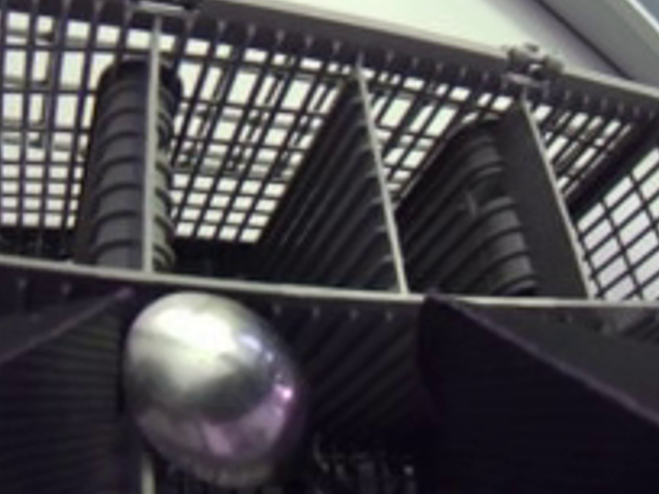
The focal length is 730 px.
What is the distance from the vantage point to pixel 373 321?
14.0 centimetres

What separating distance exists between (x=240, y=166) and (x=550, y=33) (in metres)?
0.299

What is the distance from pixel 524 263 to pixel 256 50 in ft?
0.279

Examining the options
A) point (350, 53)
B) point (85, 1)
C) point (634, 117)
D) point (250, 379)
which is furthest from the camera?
point (634, 117)

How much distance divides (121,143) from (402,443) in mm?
120

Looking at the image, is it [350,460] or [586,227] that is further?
[586,227]

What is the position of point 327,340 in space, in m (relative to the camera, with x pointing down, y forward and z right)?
(0.019, 0.145, 0.000)

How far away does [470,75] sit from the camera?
7.41 inches

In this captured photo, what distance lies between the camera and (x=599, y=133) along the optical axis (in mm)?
213

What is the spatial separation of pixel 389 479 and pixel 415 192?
8.7 cm

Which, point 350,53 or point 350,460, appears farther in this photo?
point 350,460

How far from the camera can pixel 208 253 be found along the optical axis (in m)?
0.219

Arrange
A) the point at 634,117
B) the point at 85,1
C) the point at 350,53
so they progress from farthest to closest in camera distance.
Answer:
the point at 634,117, the point at 350,53, the point at 85,1

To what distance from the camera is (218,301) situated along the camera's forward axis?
4.69 inches

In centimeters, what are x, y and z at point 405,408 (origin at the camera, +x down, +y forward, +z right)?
(4.2, 18.5, 2.0)

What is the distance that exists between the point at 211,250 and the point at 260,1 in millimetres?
83

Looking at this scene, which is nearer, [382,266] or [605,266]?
[382,266]

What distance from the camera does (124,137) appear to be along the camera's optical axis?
0.144 m

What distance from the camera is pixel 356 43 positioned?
6.88 inches

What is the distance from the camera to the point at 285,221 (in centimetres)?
20.4

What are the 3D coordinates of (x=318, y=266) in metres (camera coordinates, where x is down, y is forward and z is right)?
(0.005, 0.183, -0.003)

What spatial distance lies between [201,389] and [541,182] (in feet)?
0.362

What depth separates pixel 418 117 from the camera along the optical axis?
0.204 metres
